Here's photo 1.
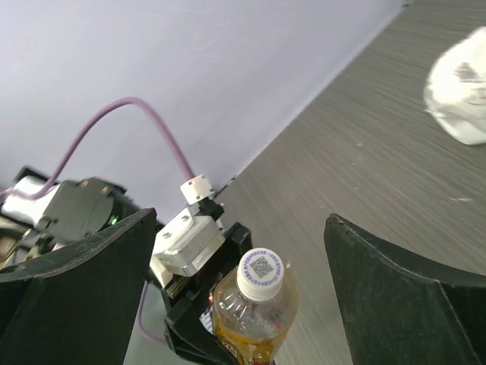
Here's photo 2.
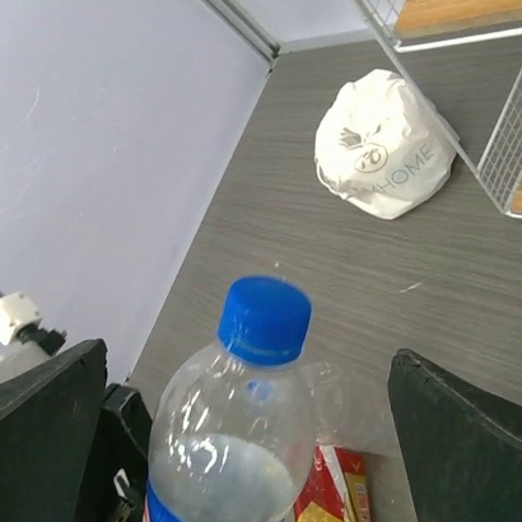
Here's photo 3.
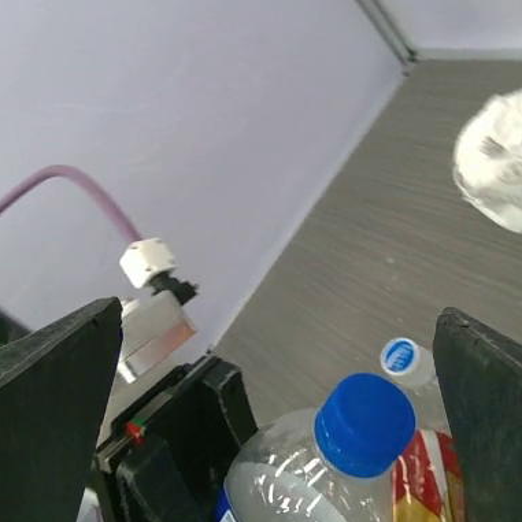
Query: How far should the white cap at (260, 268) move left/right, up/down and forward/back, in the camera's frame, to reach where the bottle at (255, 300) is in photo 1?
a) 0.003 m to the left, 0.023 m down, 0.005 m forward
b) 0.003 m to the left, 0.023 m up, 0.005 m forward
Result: a) 0.003 m to the left, 0.023 m down, 0.005 m forward
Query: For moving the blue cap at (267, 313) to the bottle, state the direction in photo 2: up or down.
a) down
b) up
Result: a) down
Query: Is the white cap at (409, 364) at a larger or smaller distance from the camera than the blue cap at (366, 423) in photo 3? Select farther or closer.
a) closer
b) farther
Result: b) farther
